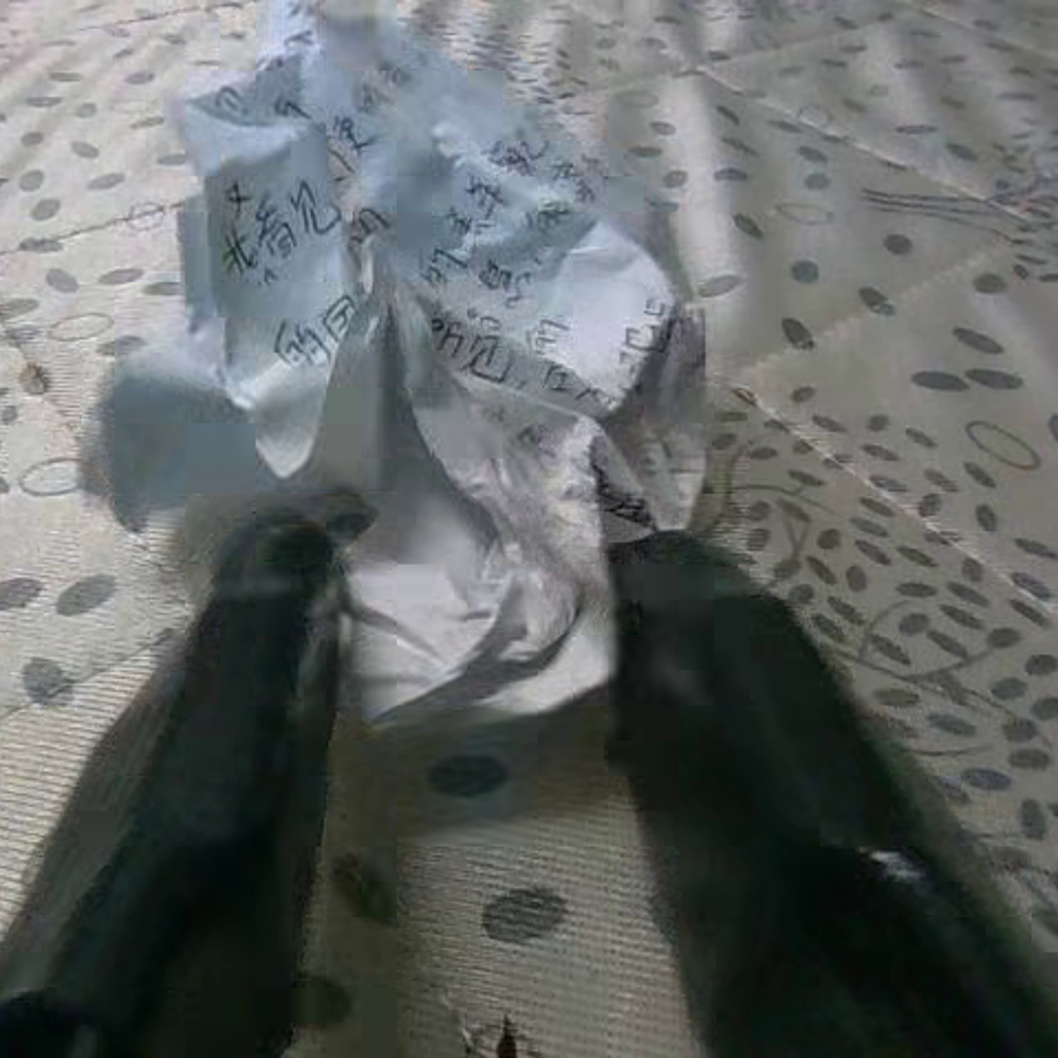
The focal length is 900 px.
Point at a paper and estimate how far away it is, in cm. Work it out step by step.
Pixel: (437, 325)
Edges: (183, 255), (653, 530)
Size in pixels = √((653 - 183)² + (530 - 255)²) = 545 px
True size ≈ 6.1 cm
Distance = focal length · true size / size in pixels = 900 · 6.1 / 545 = 10.1 cm
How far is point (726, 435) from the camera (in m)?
0.138
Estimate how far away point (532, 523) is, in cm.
9.5
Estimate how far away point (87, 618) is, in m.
0.115
